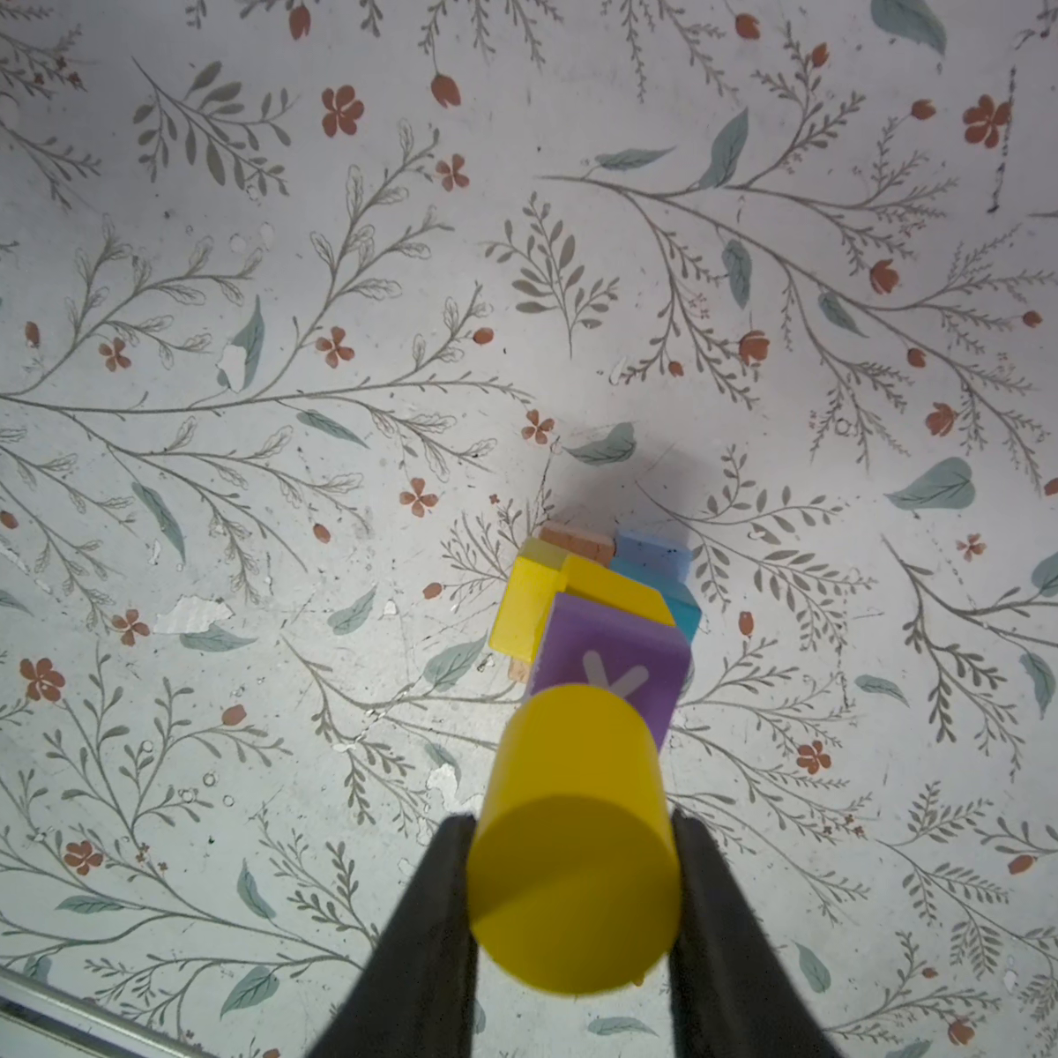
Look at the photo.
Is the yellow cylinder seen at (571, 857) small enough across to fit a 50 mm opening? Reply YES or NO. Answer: YES
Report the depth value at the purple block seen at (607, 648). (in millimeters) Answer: ~118 mm
